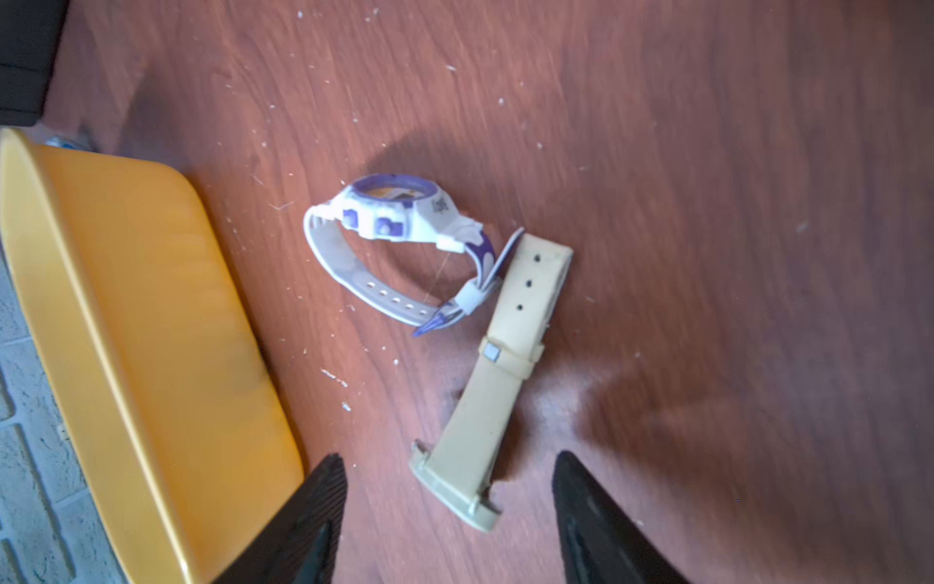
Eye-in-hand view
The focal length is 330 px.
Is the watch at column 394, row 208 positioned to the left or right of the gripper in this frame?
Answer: left
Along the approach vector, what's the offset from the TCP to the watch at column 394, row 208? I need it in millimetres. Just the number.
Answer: 21
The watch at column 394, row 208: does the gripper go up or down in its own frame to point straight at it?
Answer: up
